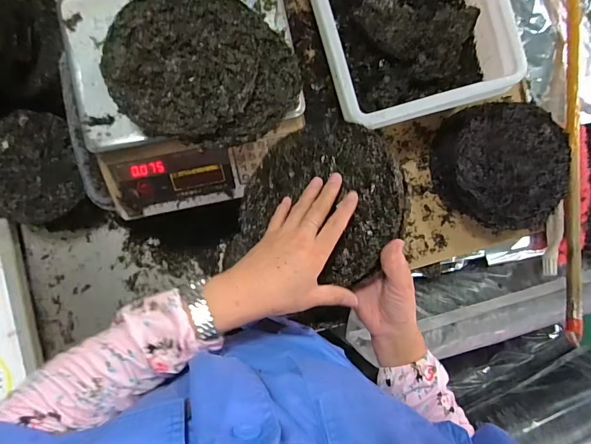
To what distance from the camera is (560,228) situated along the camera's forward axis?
2.311ft

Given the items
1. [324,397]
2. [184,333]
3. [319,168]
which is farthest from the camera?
[319,168]

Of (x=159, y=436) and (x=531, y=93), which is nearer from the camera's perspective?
(x=159, y=436)

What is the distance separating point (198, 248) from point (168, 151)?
0.938ft

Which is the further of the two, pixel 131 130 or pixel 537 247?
pixel 537 247

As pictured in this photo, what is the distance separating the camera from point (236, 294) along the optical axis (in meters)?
0.353

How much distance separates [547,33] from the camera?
78.4cm

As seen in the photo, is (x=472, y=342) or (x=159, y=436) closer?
(x=159, y=436)

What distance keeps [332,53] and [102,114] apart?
1.156ft

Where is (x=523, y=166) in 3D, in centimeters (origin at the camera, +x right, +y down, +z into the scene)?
(39.1, -9.4, 67.5)

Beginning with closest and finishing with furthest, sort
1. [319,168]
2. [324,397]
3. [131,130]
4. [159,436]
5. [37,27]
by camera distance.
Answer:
1. [159,436]
2. [324,397]
3. [319,168]
4. [131,130]
5. [37,27]

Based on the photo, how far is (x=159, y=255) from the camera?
2.736 feet

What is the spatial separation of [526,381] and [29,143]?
1.322 meters

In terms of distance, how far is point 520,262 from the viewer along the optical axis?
759 mm

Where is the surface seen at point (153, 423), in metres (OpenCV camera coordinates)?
(-0.096, 0.136, 0.256)

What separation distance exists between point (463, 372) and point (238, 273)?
40.91 inches

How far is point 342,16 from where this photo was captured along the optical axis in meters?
0.675

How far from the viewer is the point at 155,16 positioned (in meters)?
0.519

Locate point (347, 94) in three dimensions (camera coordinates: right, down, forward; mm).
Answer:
(80, -192, 602)

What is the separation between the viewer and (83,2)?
579 millimetres

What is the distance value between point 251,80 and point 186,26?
4.26 inches

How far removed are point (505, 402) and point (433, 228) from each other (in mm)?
641

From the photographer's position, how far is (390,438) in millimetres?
257
